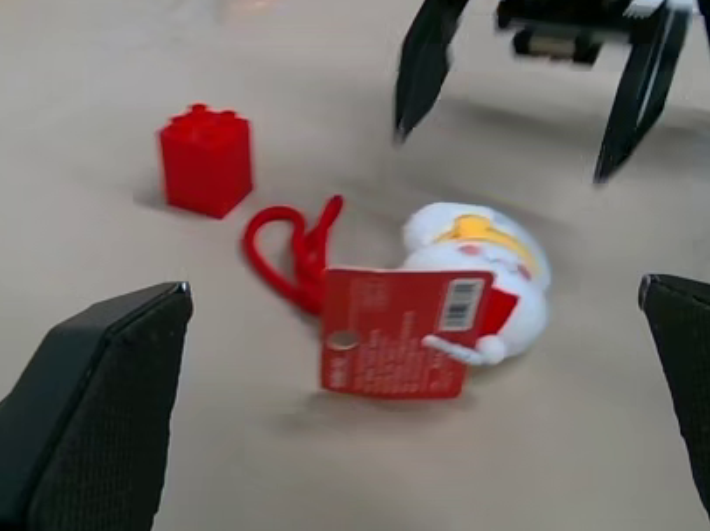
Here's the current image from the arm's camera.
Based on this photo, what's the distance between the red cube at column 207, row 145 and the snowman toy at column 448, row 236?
Approximately 4 inches

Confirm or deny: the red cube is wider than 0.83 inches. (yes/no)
Yes

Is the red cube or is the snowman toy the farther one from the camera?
The red cube

